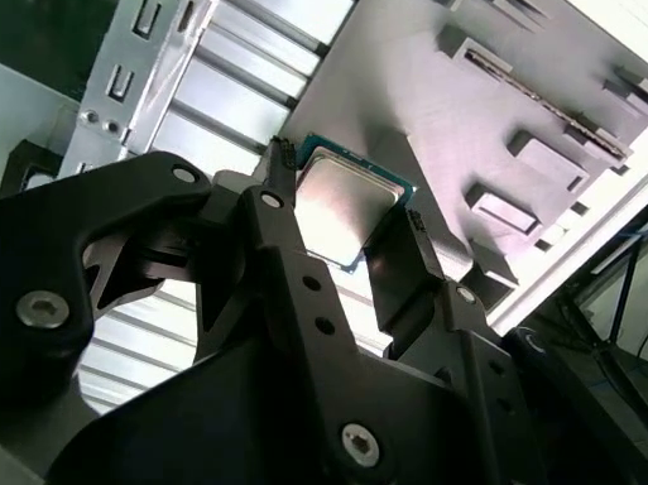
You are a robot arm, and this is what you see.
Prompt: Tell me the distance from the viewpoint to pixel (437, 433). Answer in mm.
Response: about 81 mm

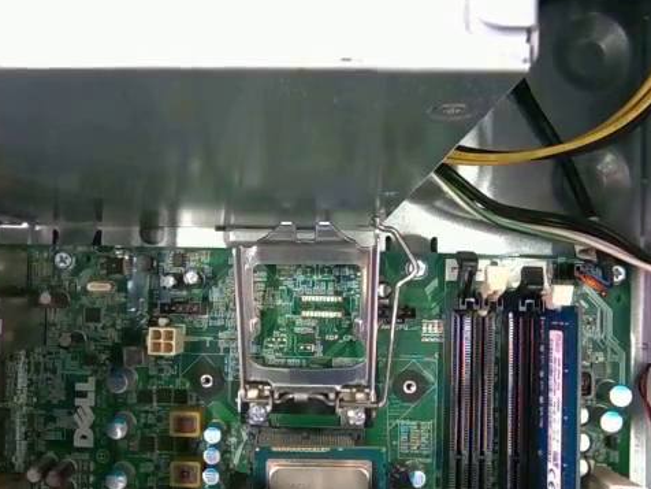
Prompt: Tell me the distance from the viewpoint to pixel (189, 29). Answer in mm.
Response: about 63 mm

